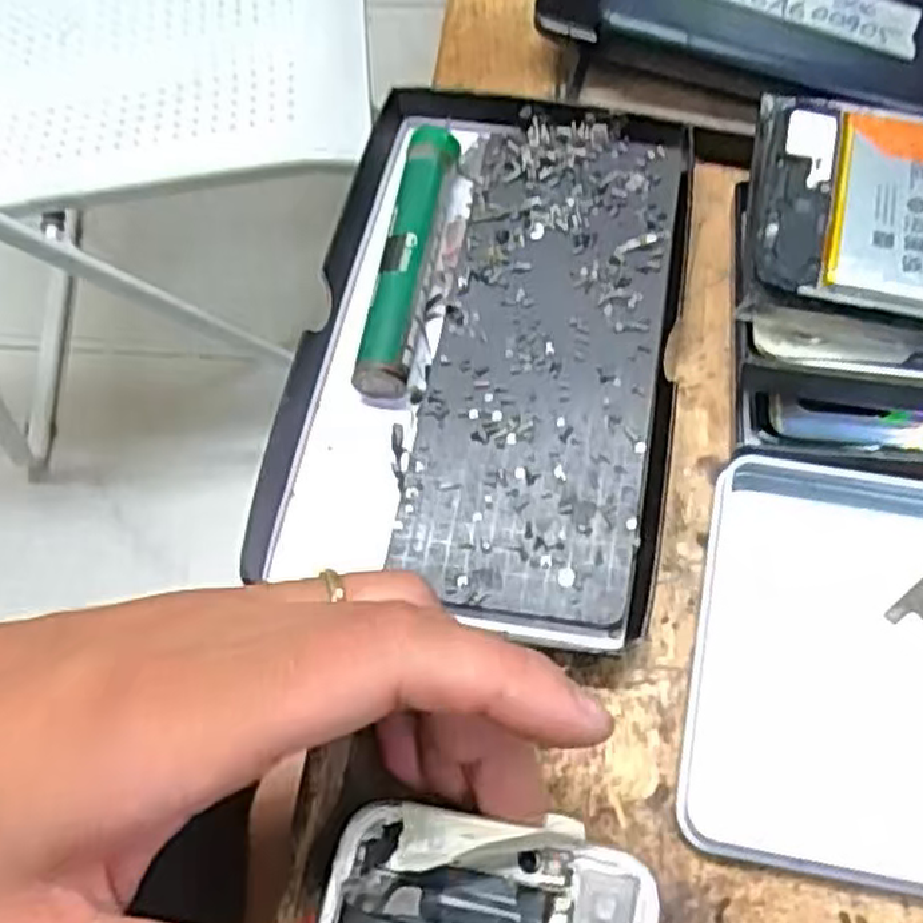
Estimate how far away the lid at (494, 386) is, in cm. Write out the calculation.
Opposite edges: (561, 103), (458, 617)
Physical span ≈ 15.6 cm
Apparent span = √((561 − 458)² + (617 − 103)²) = 524 px
Focal length ≈ 980 px
Depth = focal length × physical span ÷ apparent span = 980 × 15.6 ÷ 524 = 29.2 cm
